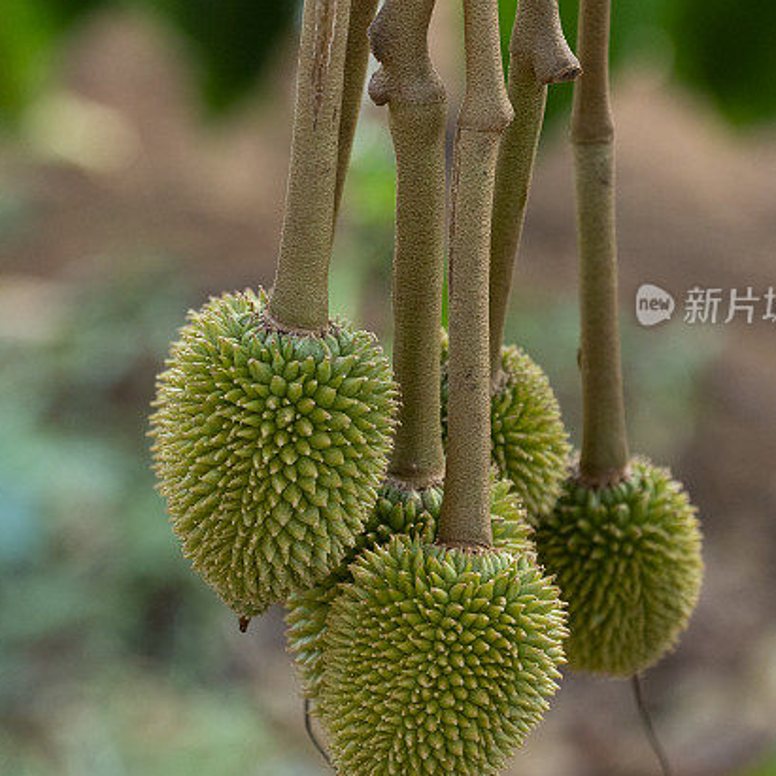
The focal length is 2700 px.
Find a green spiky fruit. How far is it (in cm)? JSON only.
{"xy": [269, 448], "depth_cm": 52.7}
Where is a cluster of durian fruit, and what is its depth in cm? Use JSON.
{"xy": [463, 418], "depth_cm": 50.8}
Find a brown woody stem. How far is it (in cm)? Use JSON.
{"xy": [421, 76], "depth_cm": 49.7}
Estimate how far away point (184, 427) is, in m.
0.54
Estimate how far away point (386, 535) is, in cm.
54.0
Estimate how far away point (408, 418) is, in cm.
53.3
